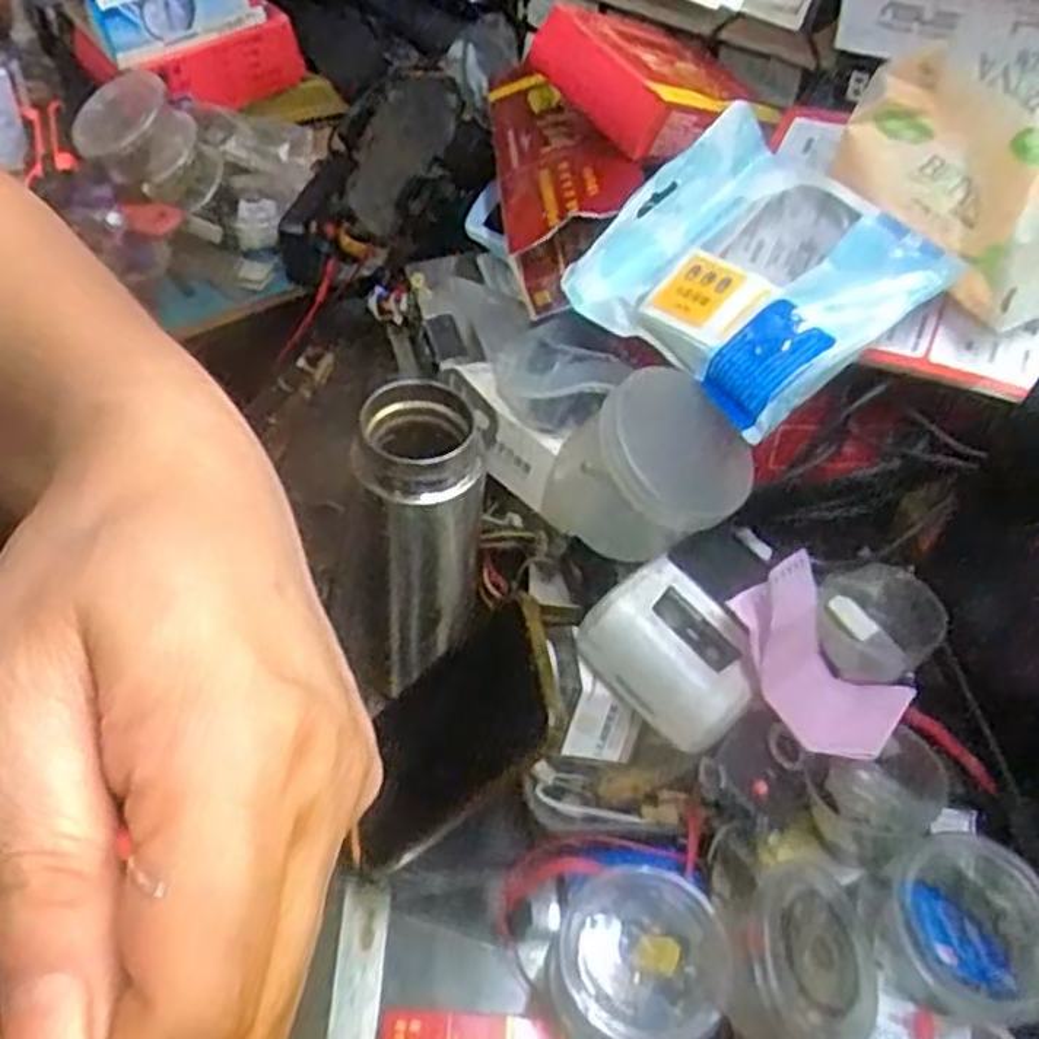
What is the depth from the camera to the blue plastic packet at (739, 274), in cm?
52.7
